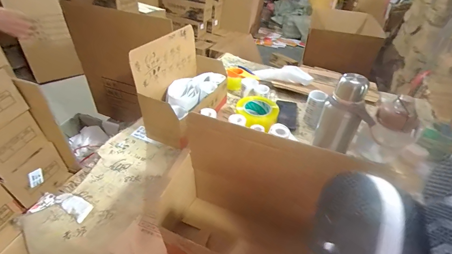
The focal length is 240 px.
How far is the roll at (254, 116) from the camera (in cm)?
71.4
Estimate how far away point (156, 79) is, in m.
0.686
